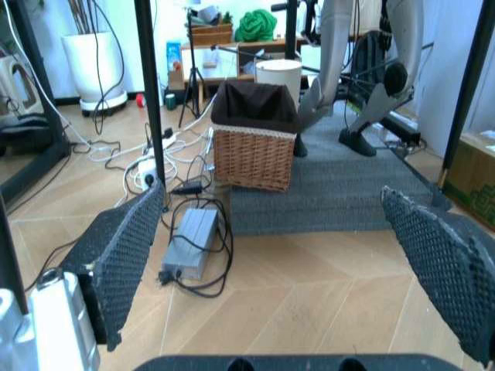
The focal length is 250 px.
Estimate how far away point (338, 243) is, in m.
0.943
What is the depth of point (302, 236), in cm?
97.8
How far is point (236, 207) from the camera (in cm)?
95.3
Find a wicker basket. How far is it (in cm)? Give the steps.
Position in the image: (253, 158)
Edge pixels: (214, 153), (291, 162)
Size in the image = sqrt((291 - 214)**2 + (162 - 153)**2) = 78 px
Physical size ~ 29.3 cm
Distance from the camera = focal length * physical size / size in the image = 250 * 29.3 / 78 = 93.9 cm
